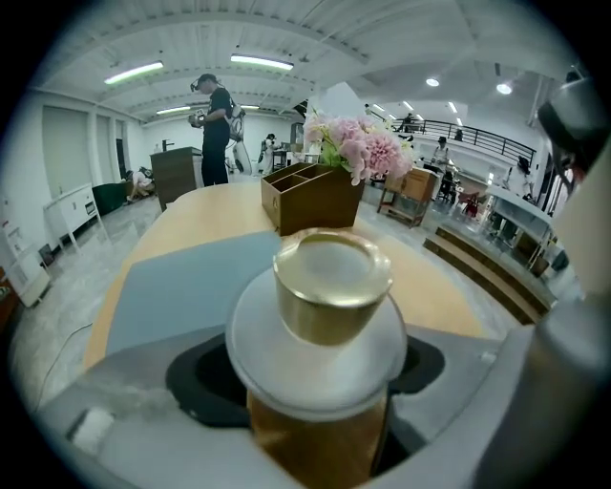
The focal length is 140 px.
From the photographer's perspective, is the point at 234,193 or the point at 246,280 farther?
the point at 234,193

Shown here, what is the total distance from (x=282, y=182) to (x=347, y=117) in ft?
0.557

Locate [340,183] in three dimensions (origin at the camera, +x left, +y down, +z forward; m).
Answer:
(-0.053, -0.107, 0.226)

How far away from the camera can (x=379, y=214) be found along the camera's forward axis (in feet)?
6.359

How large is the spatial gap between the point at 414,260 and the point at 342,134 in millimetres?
226

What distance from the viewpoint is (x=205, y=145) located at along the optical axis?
111.9cm

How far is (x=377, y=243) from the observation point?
252 mm

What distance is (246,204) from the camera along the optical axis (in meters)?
0.367

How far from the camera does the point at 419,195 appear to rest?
1.370m

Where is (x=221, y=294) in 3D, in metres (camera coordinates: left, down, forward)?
(0.080, 0.042, 0.116)

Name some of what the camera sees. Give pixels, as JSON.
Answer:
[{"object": "container", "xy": [329, 297]}]

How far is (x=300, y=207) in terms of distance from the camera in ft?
0.720

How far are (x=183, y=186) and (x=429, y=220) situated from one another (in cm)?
311.6

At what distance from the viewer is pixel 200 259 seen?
152mm

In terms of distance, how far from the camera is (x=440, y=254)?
1.122m

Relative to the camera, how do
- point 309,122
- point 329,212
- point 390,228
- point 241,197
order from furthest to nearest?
point 390,228
point 241,197
point 329,212
point 309,122

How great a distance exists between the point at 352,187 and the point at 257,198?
309 millimetres
